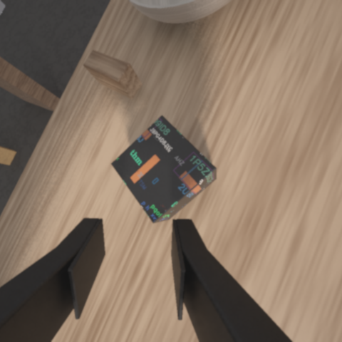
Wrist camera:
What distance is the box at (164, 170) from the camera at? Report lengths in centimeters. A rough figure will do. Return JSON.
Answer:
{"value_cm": 14}
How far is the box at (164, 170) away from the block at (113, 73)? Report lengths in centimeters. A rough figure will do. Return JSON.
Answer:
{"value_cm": 14}
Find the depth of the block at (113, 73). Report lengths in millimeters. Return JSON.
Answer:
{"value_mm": 194}
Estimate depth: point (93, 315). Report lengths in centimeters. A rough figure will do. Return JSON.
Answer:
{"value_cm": 18}
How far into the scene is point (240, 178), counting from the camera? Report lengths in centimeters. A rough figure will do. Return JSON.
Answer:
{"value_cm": 17}
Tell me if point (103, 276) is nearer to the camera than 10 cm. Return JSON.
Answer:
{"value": false}
